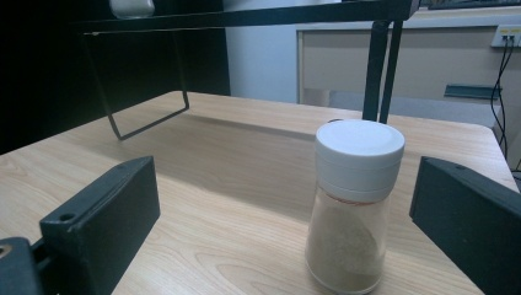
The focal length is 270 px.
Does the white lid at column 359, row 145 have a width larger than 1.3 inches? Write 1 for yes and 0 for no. 1
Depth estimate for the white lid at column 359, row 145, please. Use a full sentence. Measured from the camera, the white lid at column 359, row 145 is 7.6 inches away.
